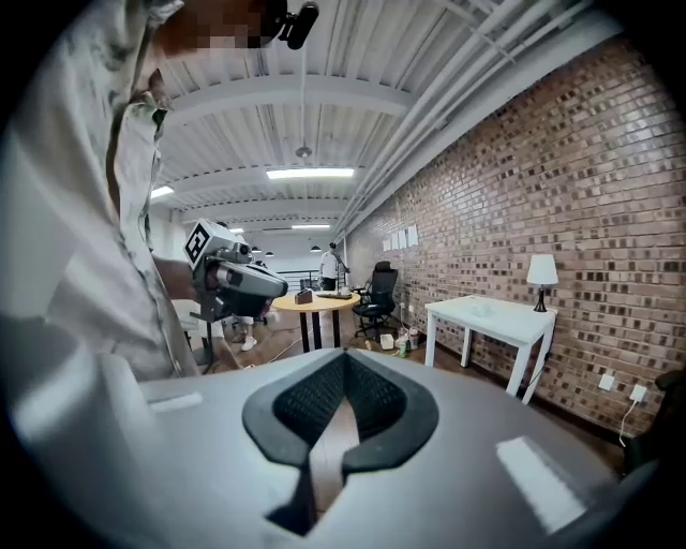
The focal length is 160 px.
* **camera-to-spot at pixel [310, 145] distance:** 6.8 feet
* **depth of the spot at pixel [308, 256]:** 16.9 feet
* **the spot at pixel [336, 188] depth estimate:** 12.1 feet
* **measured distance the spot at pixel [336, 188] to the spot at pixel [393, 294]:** 9.2 feet
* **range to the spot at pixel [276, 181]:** 8.6 feet
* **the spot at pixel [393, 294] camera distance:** 9.7 feet
